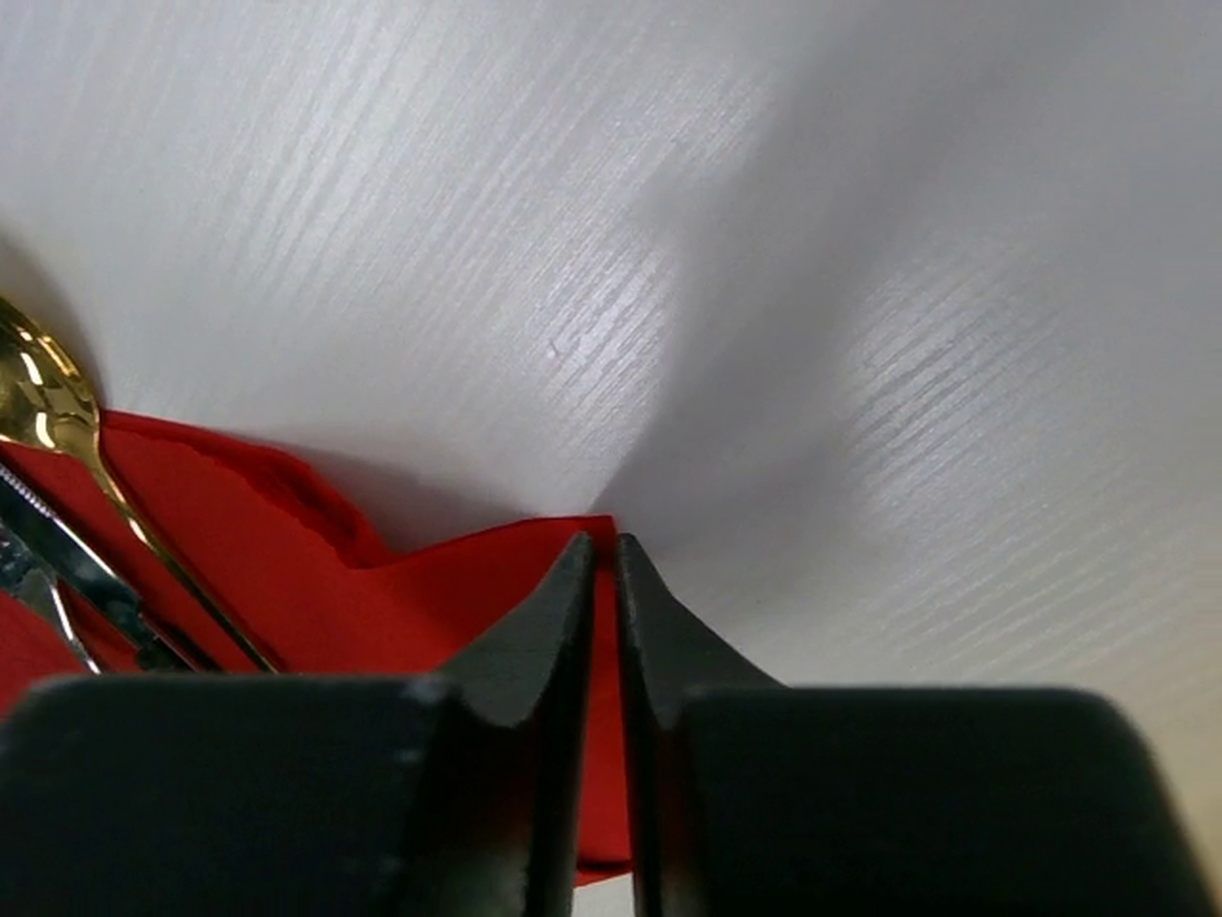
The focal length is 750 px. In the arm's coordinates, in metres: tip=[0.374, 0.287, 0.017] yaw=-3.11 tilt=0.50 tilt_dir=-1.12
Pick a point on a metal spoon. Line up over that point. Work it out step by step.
Metal spoon: pixel (48, 405)
Going straight down, the gripper lands at: (600, 547)
Offset right in the image ~ -0.124 m
Offset up in the image ~ 0.020 m
Image right, in the arm's axes = (cos(yaw), sin(yaw)) = (cos(-3.11), sin(-3.11)) = (-1.000, -0.032)
Image up, in the arm's axes = (-sin(yaw), cos(yaw)) = (0.032, -1.000)
Move = offset right * image right + offset up * image up = -0.124 * (-1.000, -0.032) + 0.020 * (0.032, -1.000) = (0.125, -0.016) m
Goal = tip + move = (0.374, 0.287) + (0.125, -0.016) = (0.499, 0.271) m
Length of the move = sqrt(0.125**2 + (-0.016)**2) = 0.126 m
Already lined up (within 0.02 m)? 0.126 >= 0.02, so no
